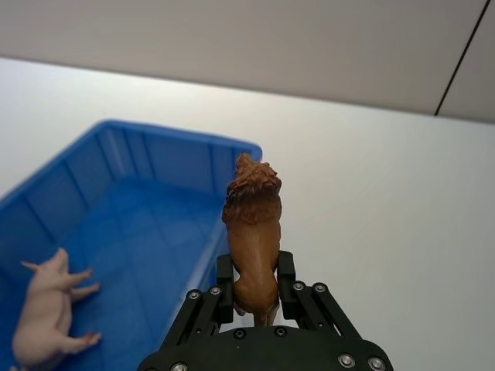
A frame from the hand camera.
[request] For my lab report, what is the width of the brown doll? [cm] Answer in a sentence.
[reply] The width across the brown doll works out to 2.8 centimeters.
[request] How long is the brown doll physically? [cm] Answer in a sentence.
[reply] Based on the photo, the length of the brown doll is estimated at 8.0 centimeters.
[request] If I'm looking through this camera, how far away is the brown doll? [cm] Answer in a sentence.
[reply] The camera is separated from the brown doll by 16.7 centimeters.
